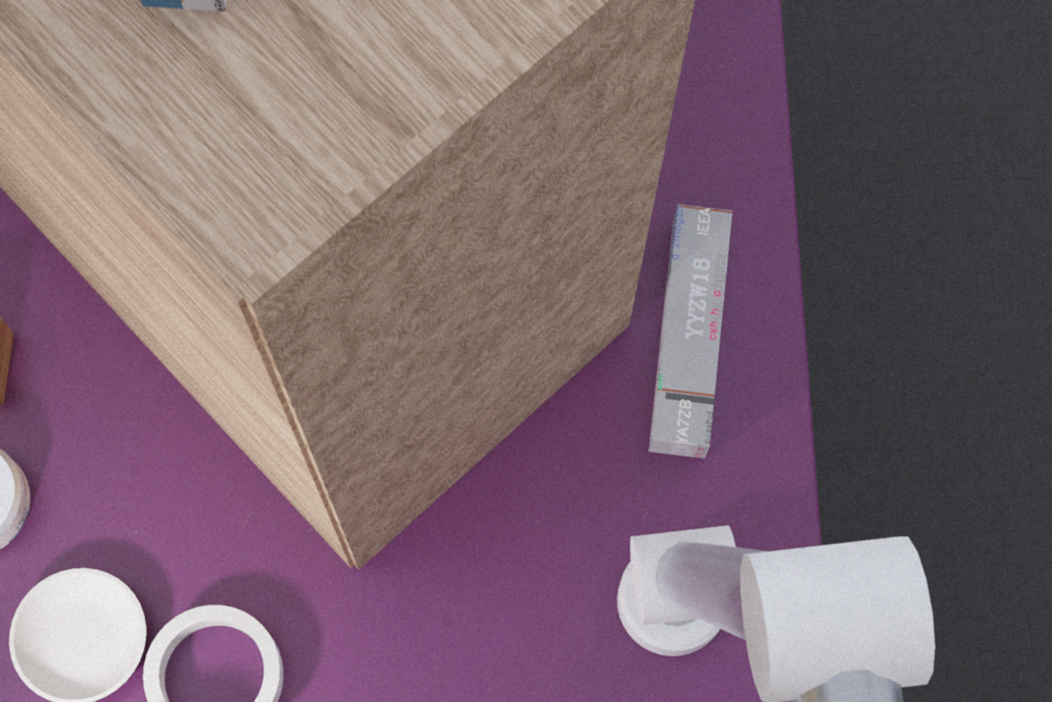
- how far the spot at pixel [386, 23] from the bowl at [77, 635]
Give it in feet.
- 2.3 feet
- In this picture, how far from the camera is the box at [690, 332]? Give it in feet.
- 4.6 feet
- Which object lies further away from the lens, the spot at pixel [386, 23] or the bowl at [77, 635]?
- the bowl at [77, 635]
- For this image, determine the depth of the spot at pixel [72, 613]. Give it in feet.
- 4.5 feet
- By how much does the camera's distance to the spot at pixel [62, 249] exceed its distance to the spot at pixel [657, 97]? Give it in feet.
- 1.3 feet
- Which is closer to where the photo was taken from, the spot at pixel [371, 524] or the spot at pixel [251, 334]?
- the spot at pixel [251, 334]
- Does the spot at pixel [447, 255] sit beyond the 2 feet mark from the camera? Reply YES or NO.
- YES
